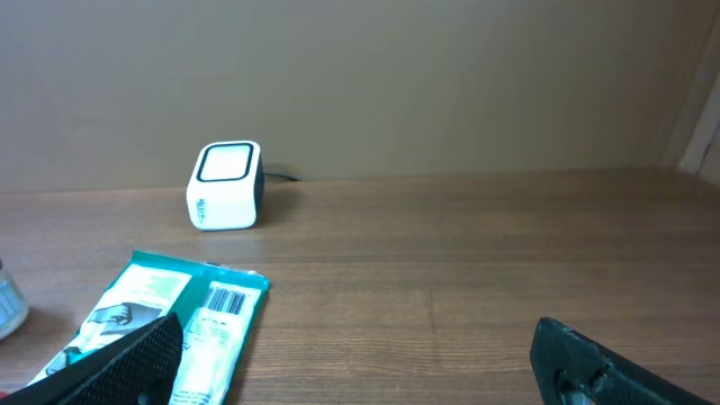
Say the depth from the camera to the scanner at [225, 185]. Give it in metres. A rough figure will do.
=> 0.48 m
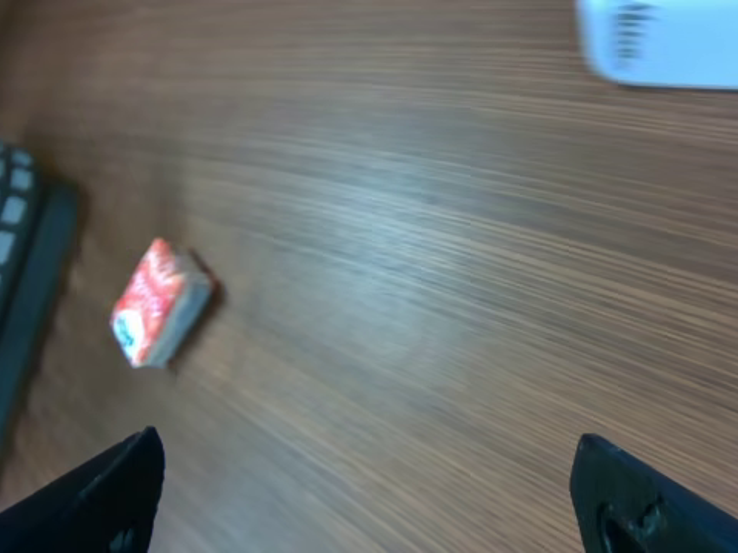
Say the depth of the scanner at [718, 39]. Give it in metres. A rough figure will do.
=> 0.18 m
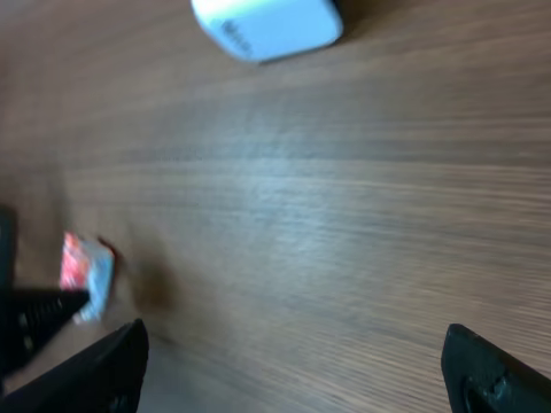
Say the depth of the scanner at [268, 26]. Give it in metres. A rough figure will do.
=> 0.24 m
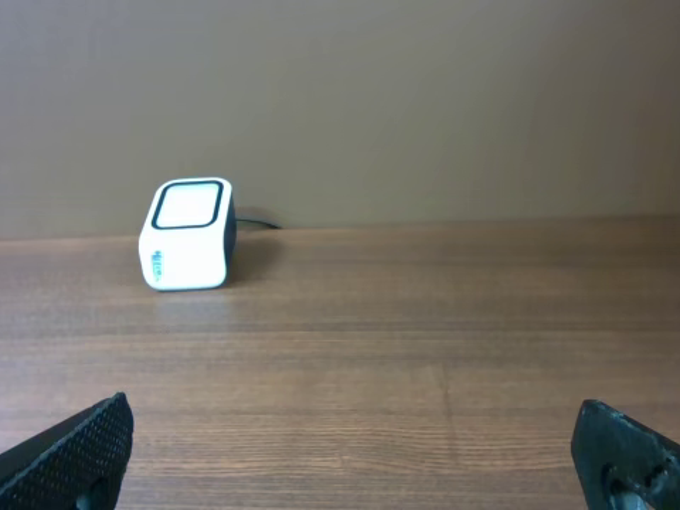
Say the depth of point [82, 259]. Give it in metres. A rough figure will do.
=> 0.58 m
